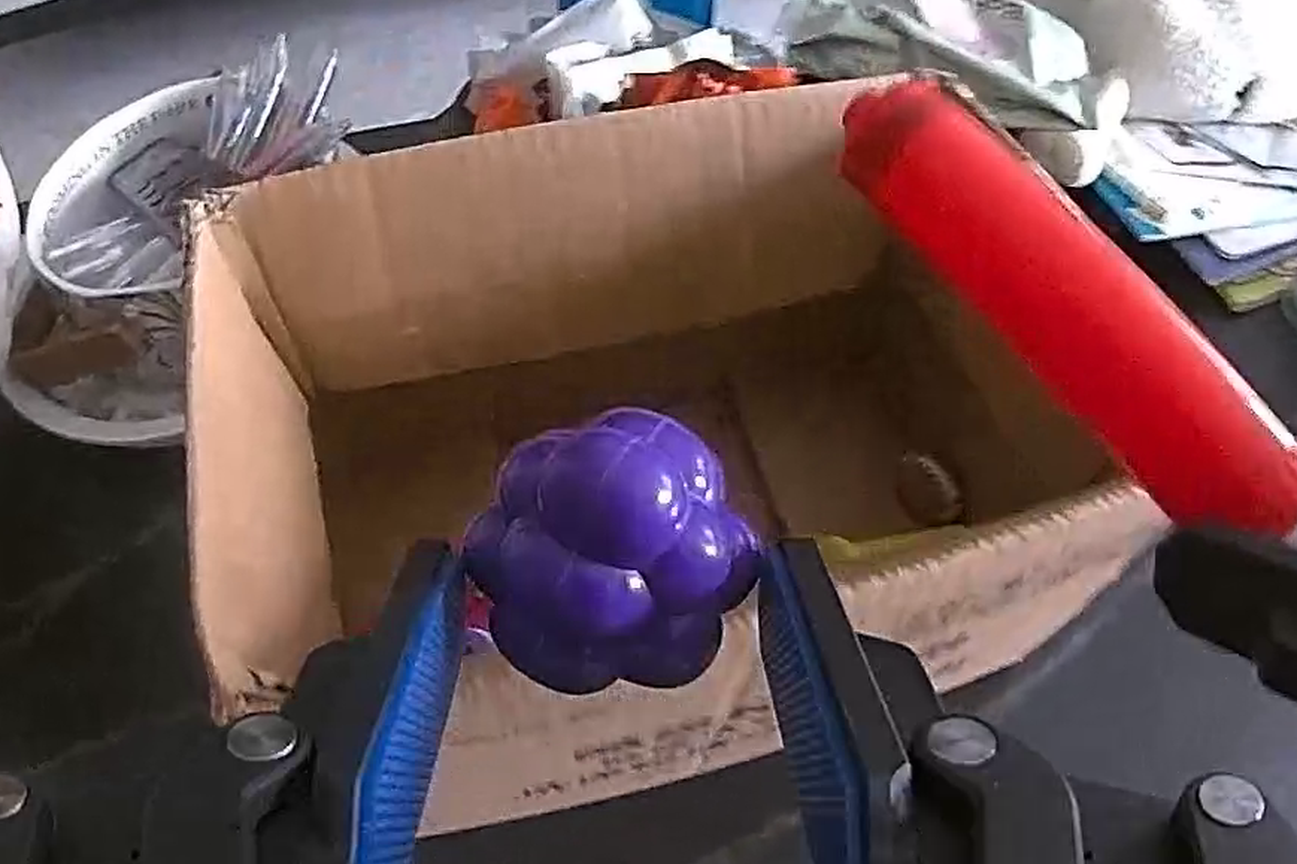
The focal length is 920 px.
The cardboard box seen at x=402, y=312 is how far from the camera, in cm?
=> 26.5 centimeters
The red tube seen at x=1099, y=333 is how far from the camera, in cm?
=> 12.3 centimeters
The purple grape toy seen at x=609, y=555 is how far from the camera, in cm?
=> 10.4 centimeters
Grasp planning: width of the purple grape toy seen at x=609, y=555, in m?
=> 0.032 meters
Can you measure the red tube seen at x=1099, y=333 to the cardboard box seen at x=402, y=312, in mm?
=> 195 millimeters
